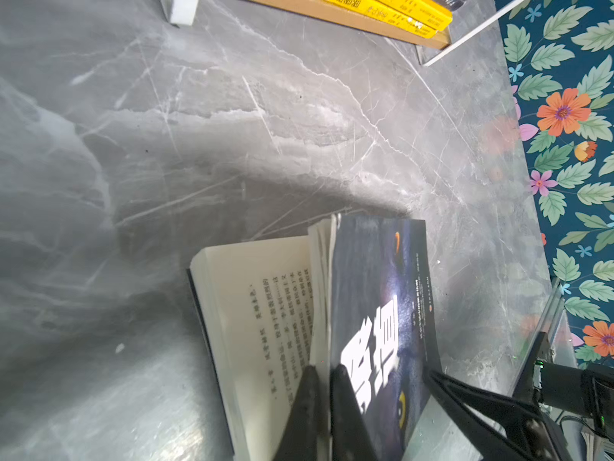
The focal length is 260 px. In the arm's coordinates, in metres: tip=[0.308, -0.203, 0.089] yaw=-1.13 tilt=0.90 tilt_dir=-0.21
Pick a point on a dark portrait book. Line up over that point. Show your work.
Dark portrait book: at (323, 298)
Going straight down, the gripper lands at: (246, 348)
Error right in the image ≈ -0.005 m, ignoring height (the point only appears right of the landing spot because of the viewpoint)
Error up in the image ≈ 0.028 m
Image right, in the arm's axes = (cos(yaw), sin(yaw)) = (cos(-1.13), sin(-1.13)) = (0.427, -0.904)
Image up, in the arm's axes = (-sin(yaw), cos(yaw)) = (0.904, 0.427)
Move = error right × image right + error up × image up = -0.005 × (0.427, -0.904) + 0.028 × (0.904, 0.427) = (0.023, 0.016) m
Target = tip + move = (0.308, -0.203) + (0.023, 0.016) = (0.331, -0.187) m
Length of the move = √(0.023² + 0.016²) = 0.028 m
Lined up already (within 0.02 m)? 0.028 ≥ 0.02, so no
